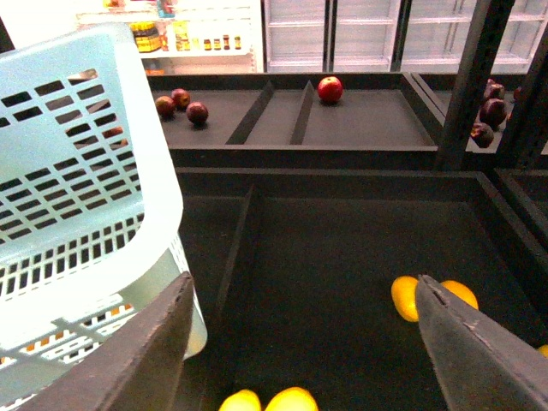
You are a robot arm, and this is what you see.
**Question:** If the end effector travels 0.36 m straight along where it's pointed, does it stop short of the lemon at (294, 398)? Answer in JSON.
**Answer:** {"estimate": false}

